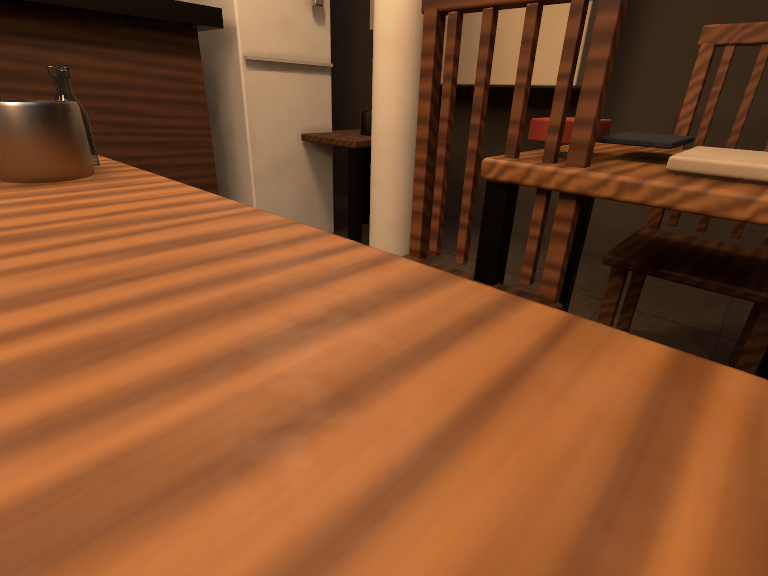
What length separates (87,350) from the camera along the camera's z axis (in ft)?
0.709

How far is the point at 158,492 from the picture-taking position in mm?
142

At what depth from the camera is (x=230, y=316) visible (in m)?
0.253

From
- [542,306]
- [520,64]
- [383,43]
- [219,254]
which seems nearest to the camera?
[542,306]

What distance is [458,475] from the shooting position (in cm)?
15.2

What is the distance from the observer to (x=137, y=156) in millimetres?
1961

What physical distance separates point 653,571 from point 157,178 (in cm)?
69.5

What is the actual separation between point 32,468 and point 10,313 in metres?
0.146

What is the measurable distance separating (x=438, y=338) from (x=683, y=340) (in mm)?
1941

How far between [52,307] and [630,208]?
2.779 metres

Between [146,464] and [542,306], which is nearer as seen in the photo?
[146,464]

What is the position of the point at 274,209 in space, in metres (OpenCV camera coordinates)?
(-0.645, -0.462, 2.487)

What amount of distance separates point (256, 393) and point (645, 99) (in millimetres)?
2739

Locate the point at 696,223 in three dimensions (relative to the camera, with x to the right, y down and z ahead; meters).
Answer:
(1.675, -0.346, 2.264)

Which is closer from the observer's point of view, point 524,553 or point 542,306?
point 524,553

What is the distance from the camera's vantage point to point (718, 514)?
0.463ft

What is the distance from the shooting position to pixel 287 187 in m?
2.508

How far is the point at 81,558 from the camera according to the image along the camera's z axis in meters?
0.121

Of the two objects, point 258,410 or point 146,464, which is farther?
point 258,410

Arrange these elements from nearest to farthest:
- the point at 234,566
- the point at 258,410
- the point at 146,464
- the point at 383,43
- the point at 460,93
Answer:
the point at 234,566
the point at 146,464
the point at 258,410
the point at 383,43
the point at 460,93

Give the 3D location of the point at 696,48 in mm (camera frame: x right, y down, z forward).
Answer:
(1526, -1170, 2062)

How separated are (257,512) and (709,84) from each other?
108.18 inches

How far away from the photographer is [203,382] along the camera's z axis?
0.196 metres
